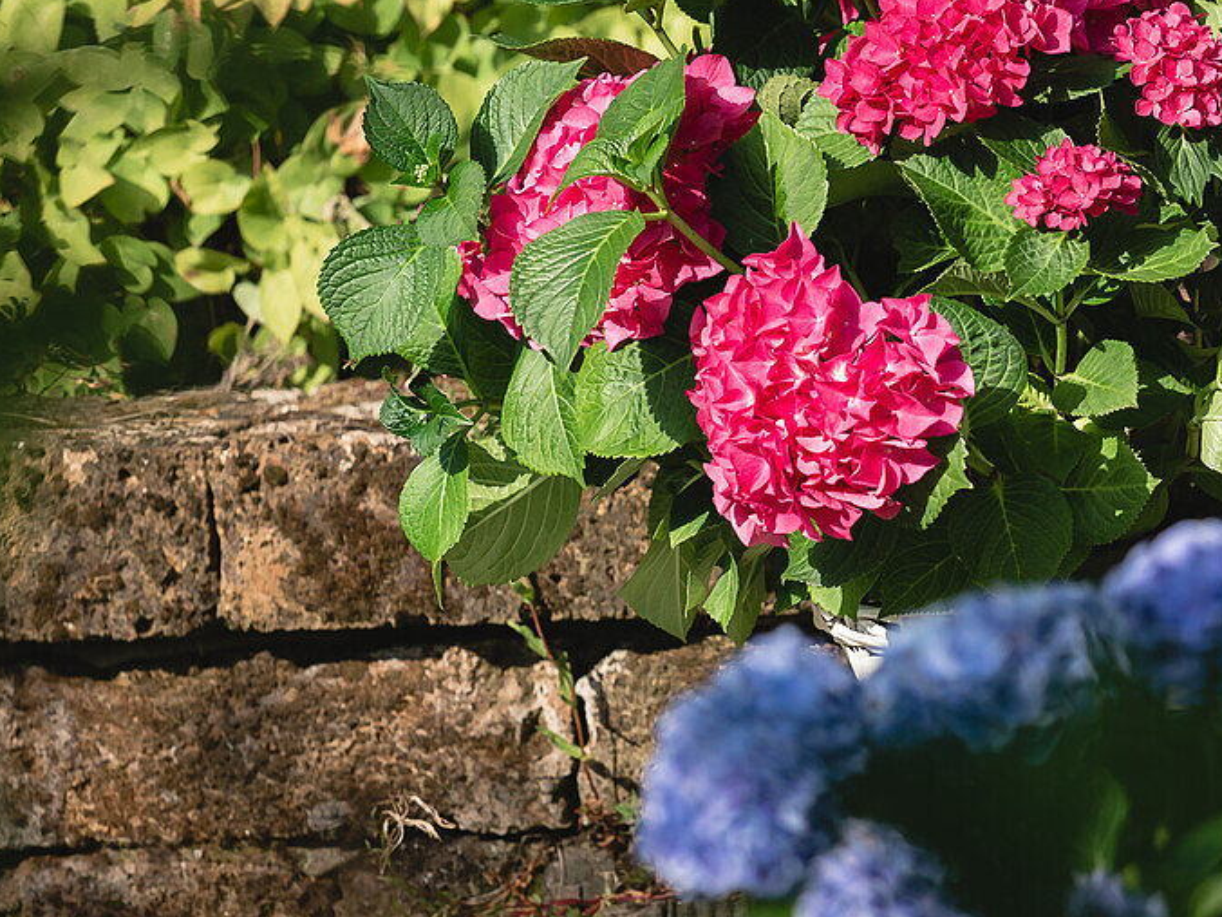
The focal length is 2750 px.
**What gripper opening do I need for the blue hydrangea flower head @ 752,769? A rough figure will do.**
~0.1m

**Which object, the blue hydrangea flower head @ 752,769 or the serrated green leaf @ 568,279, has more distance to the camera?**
the serrated green leaf

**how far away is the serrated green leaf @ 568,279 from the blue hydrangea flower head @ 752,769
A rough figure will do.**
~0.5m

